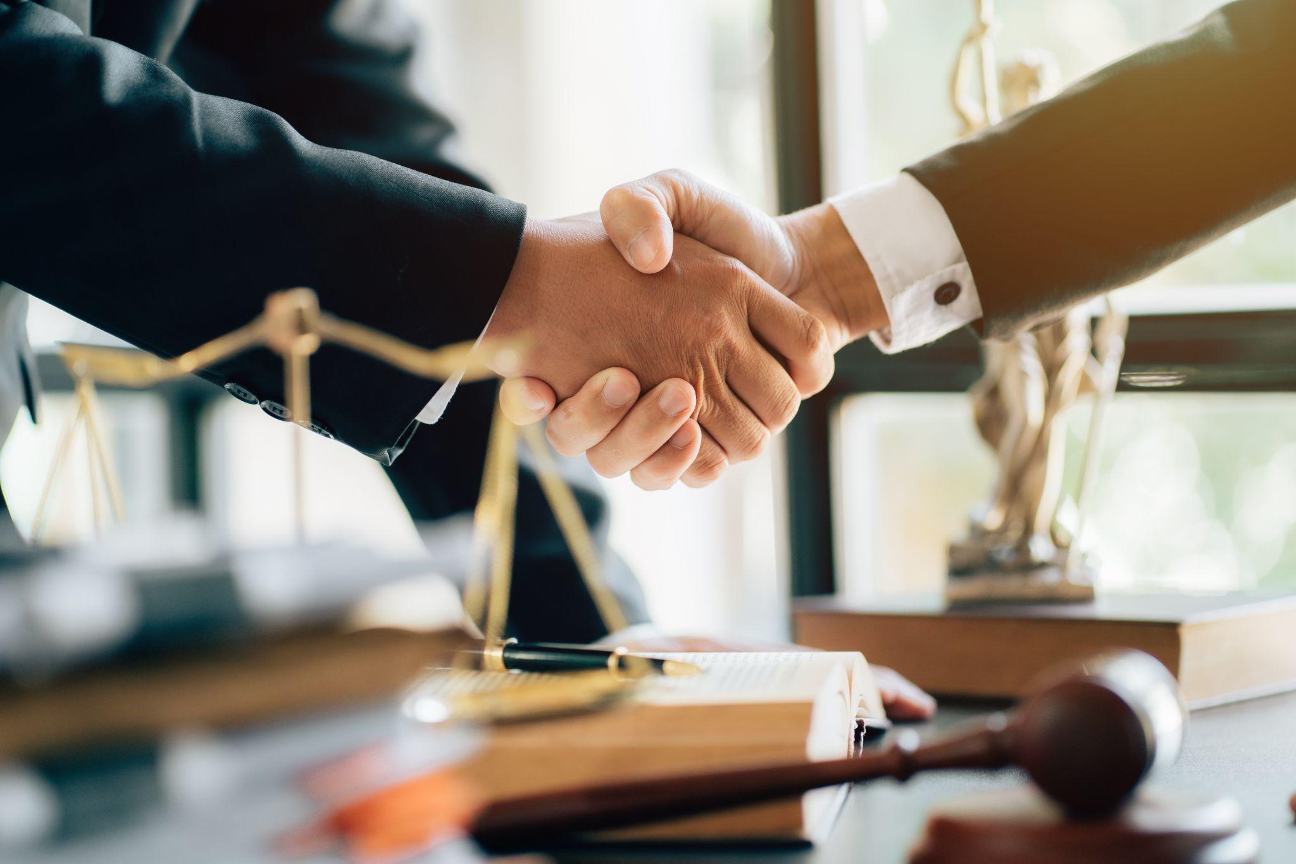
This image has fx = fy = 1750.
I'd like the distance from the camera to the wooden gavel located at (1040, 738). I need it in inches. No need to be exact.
23 in.
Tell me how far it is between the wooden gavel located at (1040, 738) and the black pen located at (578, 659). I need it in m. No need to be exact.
0.27 m.
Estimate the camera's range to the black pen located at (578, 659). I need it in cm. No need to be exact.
81 cm.
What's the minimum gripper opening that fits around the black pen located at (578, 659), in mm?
11 mm.
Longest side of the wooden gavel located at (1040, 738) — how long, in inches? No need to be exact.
10 in.
